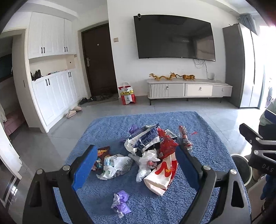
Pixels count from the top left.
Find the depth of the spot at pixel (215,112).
approx. 1.40 m
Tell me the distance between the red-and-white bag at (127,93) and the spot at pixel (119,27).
approx. 1.35 m
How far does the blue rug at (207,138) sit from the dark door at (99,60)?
approx. 2.84 m
